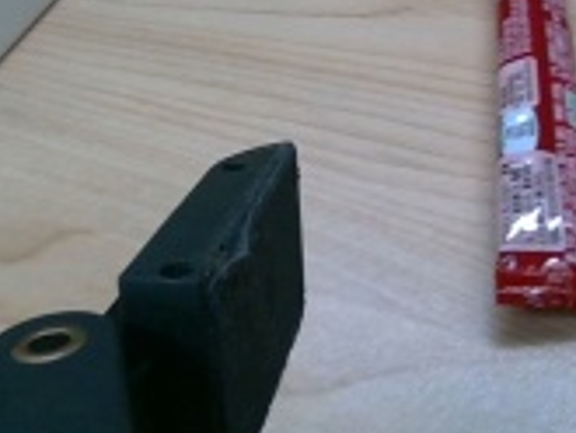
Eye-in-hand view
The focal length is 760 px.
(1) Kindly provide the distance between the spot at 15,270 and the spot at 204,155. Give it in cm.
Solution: around 5.0 cm
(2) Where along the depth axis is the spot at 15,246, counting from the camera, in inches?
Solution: around 7.6 in
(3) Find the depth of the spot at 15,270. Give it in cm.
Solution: around 19.0 cm
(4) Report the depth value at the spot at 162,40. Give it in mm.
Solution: around 228 mm
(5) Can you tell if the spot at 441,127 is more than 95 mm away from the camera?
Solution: yes
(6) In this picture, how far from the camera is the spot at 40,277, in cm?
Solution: around 18.8 cm
